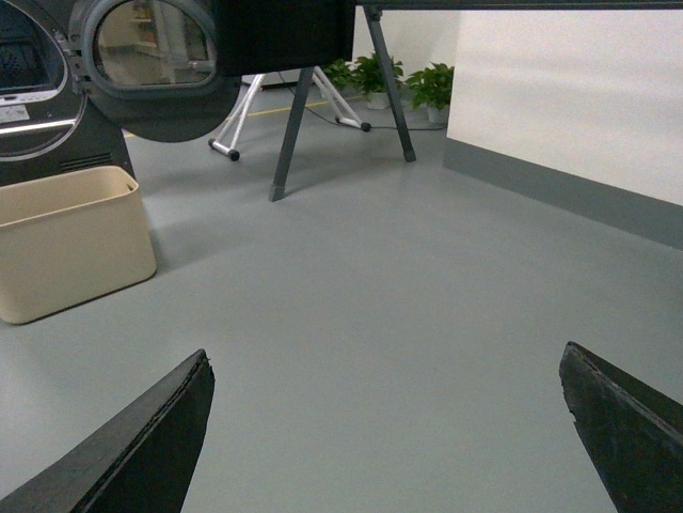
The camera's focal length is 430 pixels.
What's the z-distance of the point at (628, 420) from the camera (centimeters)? 7.8 centimeters
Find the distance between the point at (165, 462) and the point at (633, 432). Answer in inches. 3.4 inches
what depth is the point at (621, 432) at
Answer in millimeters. 80 millimeters
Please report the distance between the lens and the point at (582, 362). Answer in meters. 0.091 meters
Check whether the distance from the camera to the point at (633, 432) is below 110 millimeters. yes
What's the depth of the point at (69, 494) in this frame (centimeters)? 6.0 centimeters
